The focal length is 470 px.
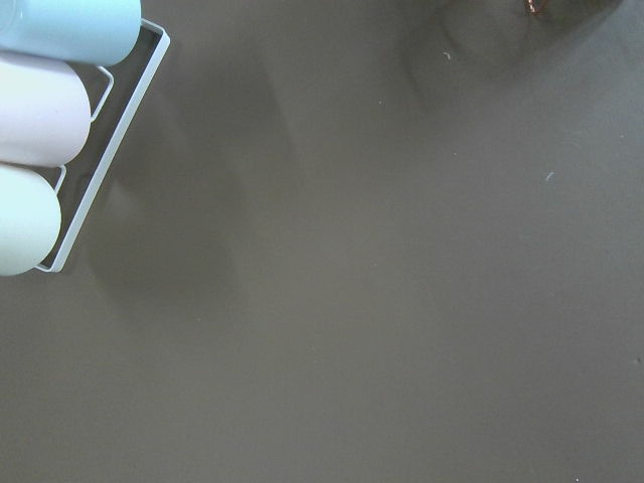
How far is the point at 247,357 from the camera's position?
35.9cm

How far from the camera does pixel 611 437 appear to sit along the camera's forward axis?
35.3 cm

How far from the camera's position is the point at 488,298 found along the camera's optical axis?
36.5 cm

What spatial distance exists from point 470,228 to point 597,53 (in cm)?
17.7

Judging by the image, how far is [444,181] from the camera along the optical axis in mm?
366

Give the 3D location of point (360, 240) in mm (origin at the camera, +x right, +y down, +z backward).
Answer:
(30, -3, -364)

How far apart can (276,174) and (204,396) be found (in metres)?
0.18

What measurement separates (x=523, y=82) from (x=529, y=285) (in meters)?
0.16

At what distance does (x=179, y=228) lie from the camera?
364mm

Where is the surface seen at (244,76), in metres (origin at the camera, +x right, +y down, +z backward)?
(-0.063, -0.134, -0.374)

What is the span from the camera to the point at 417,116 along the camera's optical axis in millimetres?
369

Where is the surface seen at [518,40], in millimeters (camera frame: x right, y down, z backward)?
(159, -165, -378)

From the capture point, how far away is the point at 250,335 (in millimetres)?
360

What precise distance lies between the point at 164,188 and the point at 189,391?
158 mm

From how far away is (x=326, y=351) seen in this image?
0.36m

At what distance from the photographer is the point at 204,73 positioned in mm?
375

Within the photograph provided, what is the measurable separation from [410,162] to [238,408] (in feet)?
0.76

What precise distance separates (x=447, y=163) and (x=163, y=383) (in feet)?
0.91

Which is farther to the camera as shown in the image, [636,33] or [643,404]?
[636,33]
